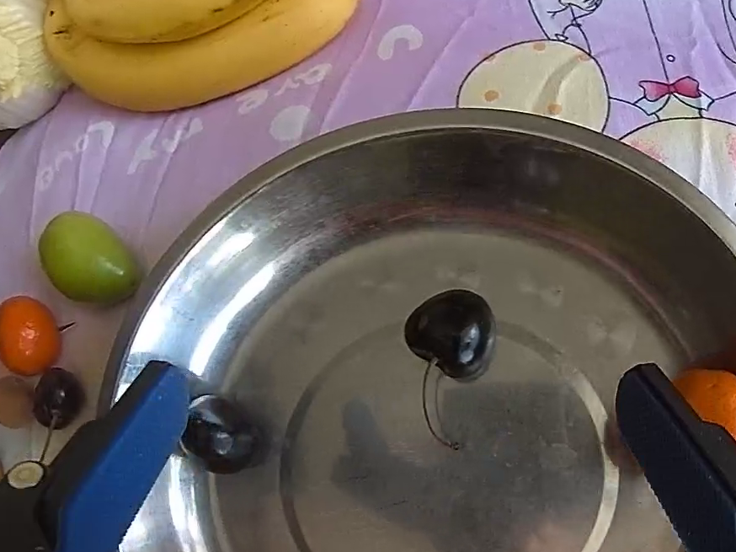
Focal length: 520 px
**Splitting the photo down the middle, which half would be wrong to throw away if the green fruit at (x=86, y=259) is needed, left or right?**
left

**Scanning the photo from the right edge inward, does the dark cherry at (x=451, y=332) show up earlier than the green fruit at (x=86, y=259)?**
yes

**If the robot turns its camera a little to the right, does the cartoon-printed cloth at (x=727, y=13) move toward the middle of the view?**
yes

